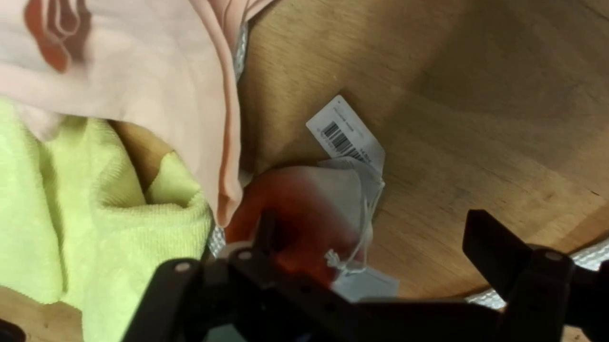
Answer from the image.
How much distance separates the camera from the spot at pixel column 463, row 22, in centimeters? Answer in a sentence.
In camera coordinates, the spot at pixel column 463, row 22 has a depth of 18.1 cm.
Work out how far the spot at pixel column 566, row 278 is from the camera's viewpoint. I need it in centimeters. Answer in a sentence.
In this image, the depth of the spot at pixel column 566, row 278 is roughly 10.1 cm.
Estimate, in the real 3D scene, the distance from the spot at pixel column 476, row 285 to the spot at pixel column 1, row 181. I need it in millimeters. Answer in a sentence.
The 3D distance between the spot at pixel column 476, row 285 and the spot at pixel column 1, row 181 comes to 304 mm.
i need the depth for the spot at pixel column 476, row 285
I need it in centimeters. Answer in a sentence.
The camera is separated from the spot at pixel column 476, row 285 by 23.9 cm.
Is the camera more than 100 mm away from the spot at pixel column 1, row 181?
yes
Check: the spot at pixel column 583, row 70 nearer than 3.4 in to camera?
no
